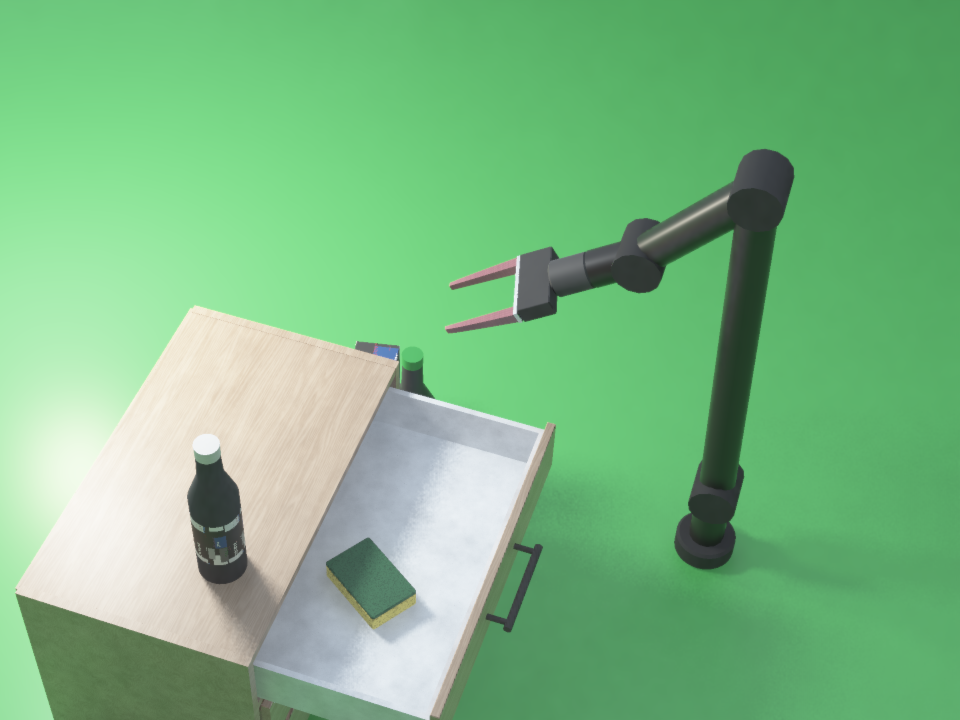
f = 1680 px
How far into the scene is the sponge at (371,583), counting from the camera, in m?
~2.11 m
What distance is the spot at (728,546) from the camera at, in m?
~2.44 m
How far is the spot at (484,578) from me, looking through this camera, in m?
~2.08 m
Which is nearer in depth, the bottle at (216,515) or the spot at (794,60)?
The bottle at (216,515)
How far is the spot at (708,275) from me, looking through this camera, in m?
~2.86 m
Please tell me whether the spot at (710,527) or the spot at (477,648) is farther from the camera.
The spot at (710,527)
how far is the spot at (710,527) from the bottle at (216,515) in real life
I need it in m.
~0.80 m
